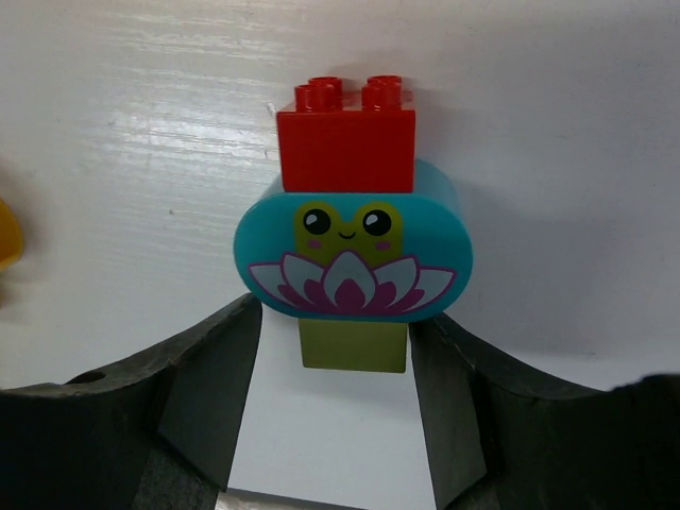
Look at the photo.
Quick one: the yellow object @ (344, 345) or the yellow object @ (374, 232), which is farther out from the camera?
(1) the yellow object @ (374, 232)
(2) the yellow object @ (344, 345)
(2)

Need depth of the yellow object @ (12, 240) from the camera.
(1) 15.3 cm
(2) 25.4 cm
(1)

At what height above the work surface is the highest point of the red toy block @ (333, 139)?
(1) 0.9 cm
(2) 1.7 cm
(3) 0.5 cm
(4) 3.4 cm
(4)

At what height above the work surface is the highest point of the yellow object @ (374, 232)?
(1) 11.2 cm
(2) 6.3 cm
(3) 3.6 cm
(3)

